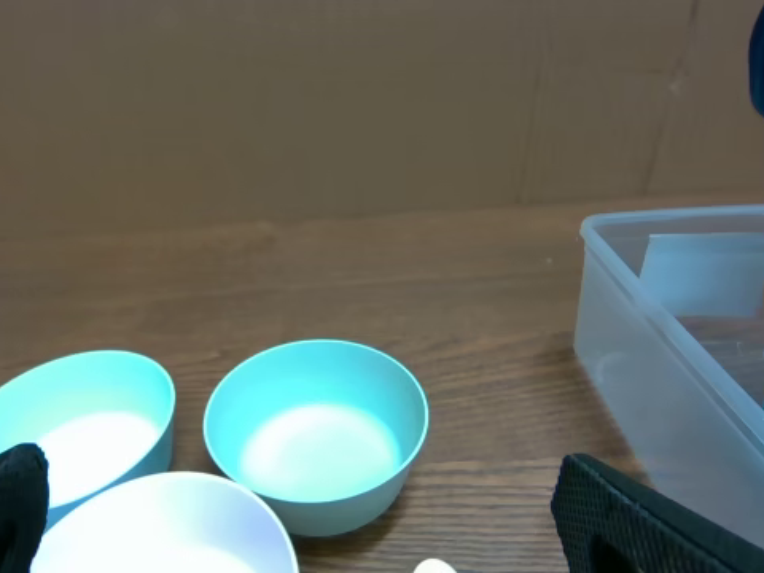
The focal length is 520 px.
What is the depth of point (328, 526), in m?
0.248
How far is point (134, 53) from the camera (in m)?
0.520
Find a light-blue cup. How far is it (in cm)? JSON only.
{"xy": [315, 413], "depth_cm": 33.2}
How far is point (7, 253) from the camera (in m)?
0.597
